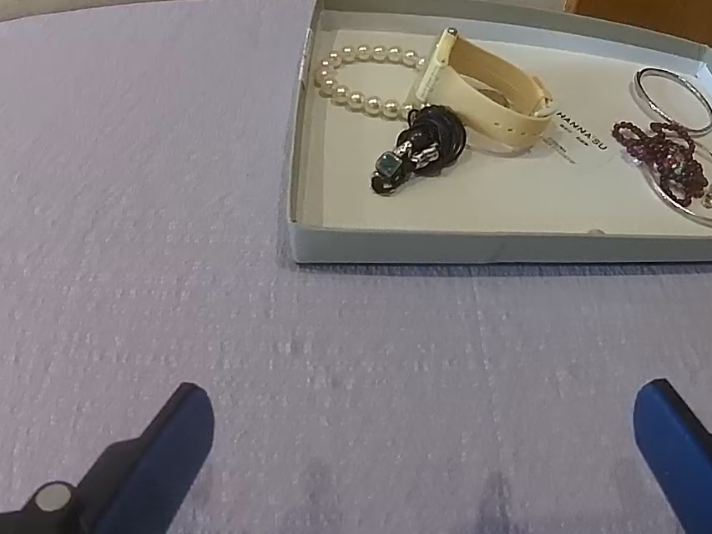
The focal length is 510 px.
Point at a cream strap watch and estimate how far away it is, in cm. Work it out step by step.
Pixel: (522, 122)
Edge pixels: (427, 63), (544, 131)
Apparent size = √((544 - 427)² + (131 - 63)²) = 135 px
Physical size ≈ 6.6 cm
Distance from the camera = focal length · physical size / apparent size = 510 · 6.6 / 135 = 24.9 cm
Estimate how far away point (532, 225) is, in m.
0.234
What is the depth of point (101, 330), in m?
0.173
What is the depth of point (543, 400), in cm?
18.6
